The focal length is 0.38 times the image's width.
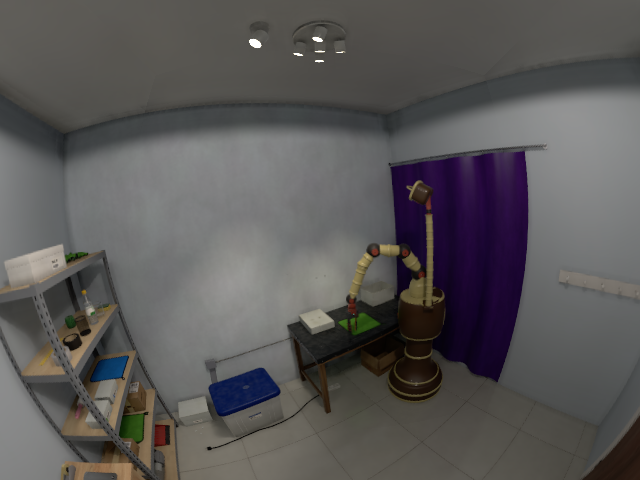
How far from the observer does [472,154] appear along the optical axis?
1670mm

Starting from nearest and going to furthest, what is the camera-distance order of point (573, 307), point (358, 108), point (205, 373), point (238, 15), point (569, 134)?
point (238, 15), point (569, 134), point (573, 307), point (205, 373), point (358, 108)

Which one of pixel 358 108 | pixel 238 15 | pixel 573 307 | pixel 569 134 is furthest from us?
pixel 358 108

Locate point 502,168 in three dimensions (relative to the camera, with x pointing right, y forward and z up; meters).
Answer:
(1.373, 1.416, 0.538)

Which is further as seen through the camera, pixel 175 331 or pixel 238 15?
pixel 175 331

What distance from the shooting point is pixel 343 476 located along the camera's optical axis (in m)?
1.119

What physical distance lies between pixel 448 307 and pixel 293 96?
2410 mm

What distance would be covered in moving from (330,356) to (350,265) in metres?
0.997

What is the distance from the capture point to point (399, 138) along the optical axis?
2.362 meters

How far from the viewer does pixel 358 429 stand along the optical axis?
1554mm

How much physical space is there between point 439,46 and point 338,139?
4.348 ft

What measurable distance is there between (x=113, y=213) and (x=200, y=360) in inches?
56.62

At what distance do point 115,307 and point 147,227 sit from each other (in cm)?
65.0

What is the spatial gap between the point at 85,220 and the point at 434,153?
306.5 centimetres

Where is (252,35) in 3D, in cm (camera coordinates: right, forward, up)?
(-30.9, 80.5, 93.5)

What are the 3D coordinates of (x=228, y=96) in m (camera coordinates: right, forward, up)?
(-0.701, 1.550, 1.100)

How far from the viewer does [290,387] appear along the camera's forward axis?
7.082 feet

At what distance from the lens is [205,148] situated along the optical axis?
65.53 inches

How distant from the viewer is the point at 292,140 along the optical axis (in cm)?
199.0

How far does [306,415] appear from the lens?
5.805 feet

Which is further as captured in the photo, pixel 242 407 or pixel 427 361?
pixel 427 361

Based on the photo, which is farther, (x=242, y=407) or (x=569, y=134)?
(x=242, y=407)

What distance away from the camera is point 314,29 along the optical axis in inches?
34.33
